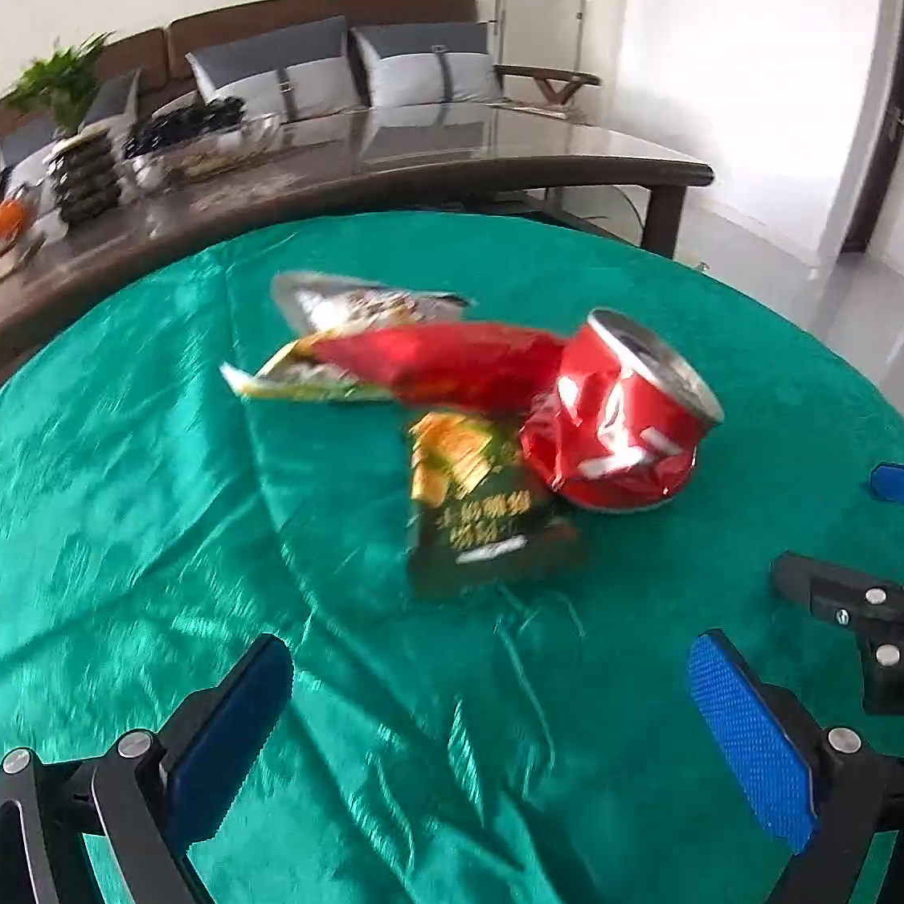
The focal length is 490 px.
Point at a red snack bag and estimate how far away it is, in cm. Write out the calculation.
Pixel: (485, 368)
Edge pixels: (429, 406), (439, 323)
Size in pixels = sqrt((439 - 429)^2 + (406 - 323)^2) = 84 px
Real size: about 2.7 cm
Distance = focal length * real size / size in pixels = 490 * 2.7 / 84 = 15.8 cm
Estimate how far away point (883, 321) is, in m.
1.531
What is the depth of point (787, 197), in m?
1.648
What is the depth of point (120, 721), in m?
0.111
